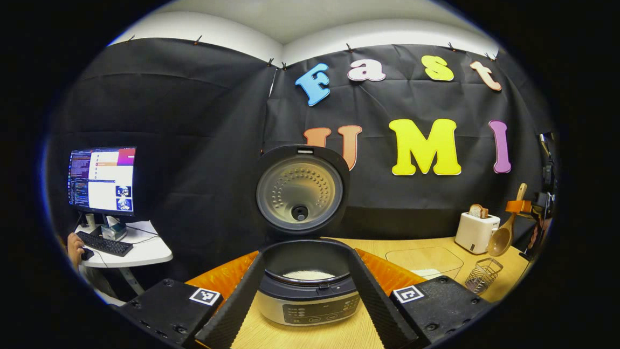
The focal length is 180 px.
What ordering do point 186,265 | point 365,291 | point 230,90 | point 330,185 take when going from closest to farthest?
point 365,291 < point 330,185 < point 186,265 < point 230,90

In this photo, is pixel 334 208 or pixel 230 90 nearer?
pixel 334 208

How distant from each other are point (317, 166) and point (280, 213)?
5.48 inches

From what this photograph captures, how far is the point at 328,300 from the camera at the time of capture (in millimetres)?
166

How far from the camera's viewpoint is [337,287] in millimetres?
189

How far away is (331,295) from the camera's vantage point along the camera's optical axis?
16.9 centimetres

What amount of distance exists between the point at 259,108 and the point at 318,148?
87.5cm

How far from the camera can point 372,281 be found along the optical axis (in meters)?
0.083

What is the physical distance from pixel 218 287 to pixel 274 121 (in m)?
1.035

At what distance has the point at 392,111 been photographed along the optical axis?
0.685 m

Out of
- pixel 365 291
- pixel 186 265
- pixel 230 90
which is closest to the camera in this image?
pixel 365 291

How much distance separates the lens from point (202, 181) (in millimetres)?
740

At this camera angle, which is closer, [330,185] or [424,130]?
[330,185]

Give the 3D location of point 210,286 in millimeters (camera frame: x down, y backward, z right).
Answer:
(77, -70, -61)

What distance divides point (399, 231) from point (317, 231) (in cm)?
49.8

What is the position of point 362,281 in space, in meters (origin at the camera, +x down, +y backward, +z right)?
(0.087, -0.096, 0.038)

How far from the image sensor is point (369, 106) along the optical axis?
2.452 ft

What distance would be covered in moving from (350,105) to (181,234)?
113.9 cm

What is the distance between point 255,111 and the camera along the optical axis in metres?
0.972

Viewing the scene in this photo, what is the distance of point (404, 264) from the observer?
16.33 inches

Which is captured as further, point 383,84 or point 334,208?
point 383,84

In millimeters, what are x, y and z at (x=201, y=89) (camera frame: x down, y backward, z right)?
(-530, -679, -578)

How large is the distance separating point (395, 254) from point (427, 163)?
17.08 inches
